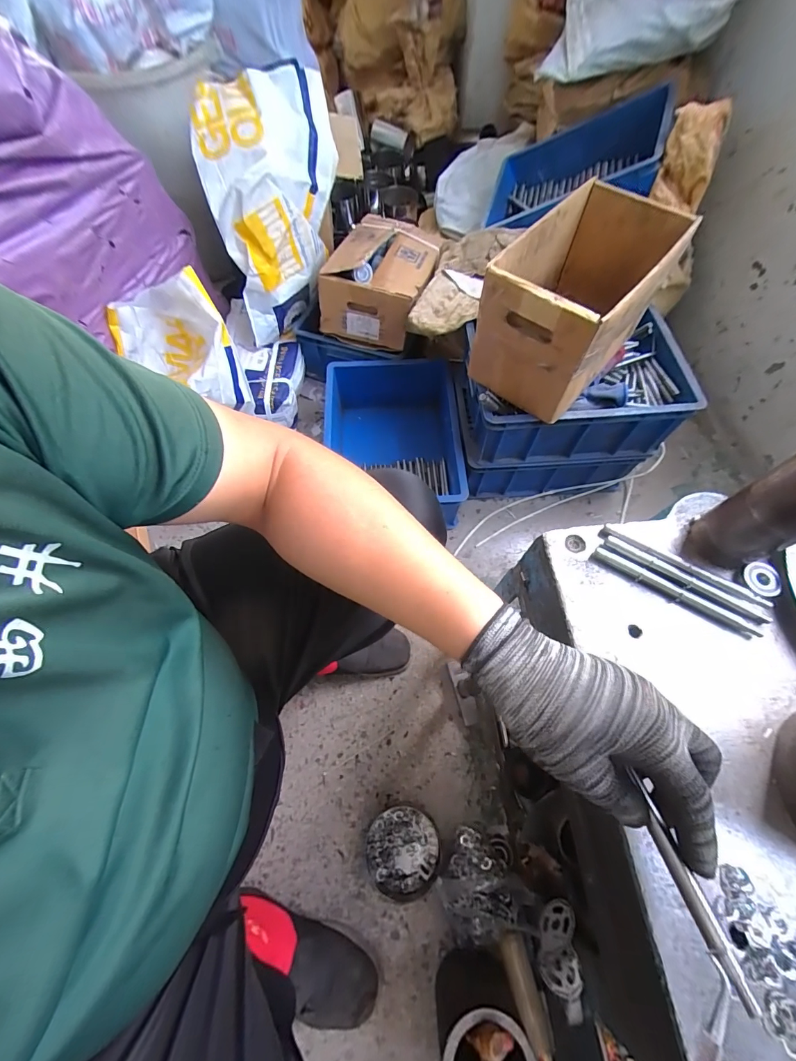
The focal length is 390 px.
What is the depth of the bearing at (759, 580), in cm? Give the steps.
Edges: (741, 578), (780, 578)
Physical size ≈ 3.9 cm
Size in the image = 780 - 741 = 39 px
Depth = focal length · physical size / size in the image = 390 · 3.9 / 39 = 39.0 cm
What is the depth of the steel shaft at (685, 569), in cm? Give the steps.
Edges: (600, 531), (771, 608)
Physical size ≈ 19.0 cm
Size in the image = √((771 - 600)² + (608 - 531)²) = 188 px
Depth = focal length · physical size / size in the image = 390 · 19.0 / 188 = 39.4 cm
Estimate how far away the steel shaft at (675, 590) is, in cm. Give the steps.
Edges: (595, 551), (757, 636)
Physical size ≈ 18.5 cm
Size in the image = √((757 - 595)² + (636 - 551)²) = 183 px
Depth = focal length · physical size / size in the image = 390 · 18.5 / 183 = 39.4 cm
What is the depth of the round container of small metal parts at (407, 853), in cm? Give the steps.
Edges: (402, 803), (402, 903)
Physical size ≈ 16.7 cm
Size in the image = 903 - 803 = 100 px
Depth = focal length · physical size / size in the image = 390 · 16.7 / 100 = 65.1 cm
